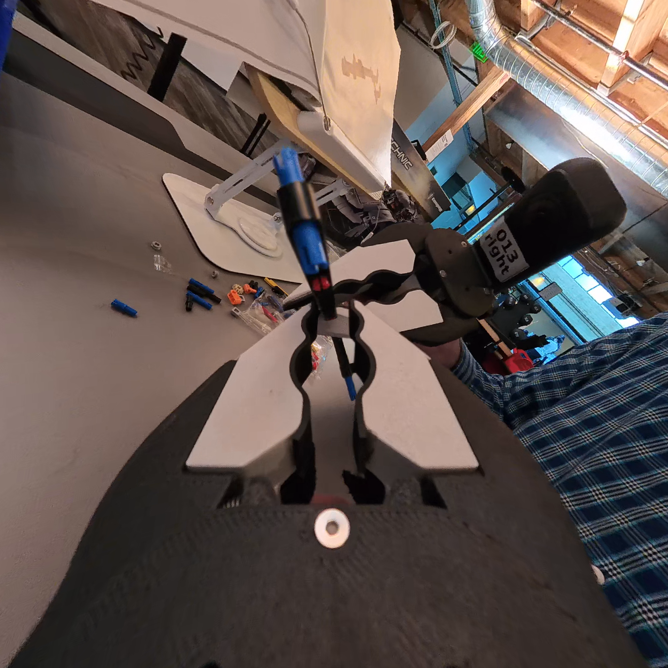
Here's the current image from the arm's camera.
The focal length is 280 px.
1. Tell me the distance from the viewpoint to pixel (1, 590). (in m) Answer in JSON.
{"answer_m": 0.104}
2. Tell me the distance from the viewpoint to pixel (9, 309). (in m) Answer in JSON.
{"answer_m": 0.158}
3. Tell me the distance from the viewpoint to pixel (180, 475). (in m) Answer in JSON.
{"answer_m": 0.061}
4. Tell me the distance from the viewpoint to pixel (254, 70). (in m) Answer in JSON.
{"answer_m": 0.199}
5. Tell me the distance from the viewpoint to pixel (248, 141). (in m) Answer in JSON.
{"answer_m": 1.820}
